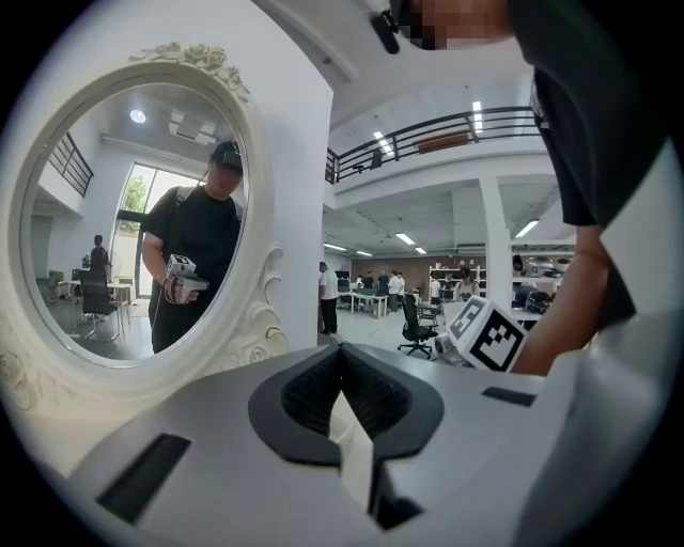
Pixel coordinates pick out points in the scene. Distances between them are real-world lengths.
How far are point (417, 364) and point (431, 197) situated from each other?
306.9 cm

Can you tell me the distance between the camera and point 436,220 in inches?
131.33

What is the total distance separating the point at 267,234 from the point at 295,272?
13.3 cm

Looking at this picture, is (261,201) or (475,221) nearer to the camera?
(261,201)

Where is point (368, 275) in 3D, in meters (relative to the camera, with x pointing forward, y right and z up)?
(5.104, 0.854, -0.130)

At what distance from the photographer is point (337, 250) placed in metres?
4.76

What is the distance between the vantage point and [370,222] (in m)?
3.75

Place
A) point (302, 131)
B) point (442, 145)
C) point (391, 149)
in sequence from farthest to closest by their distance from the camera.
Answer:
point (391, 149) → point (442, 145) → point (302, 131)

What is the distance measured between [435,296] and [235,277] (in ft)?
17.34

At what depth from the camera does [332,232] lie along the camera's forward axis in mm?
4458

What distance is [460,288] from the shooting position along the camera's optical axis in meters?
2.48

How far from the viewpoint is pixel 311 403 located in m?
0.07

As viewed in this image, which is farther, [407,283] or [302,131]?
[407,283]

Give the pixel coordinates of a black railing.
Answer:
[449,135]

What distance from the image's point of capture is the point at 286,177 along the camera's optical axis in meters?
0.37

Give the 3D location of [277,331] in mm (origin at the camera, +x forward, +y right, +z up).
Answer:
(328, -141, -134)

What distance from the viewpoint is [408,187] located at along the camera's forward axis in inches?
82.77

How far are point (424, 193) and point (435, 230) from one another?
6.995 ft

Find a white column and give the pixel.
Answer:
[494,251]
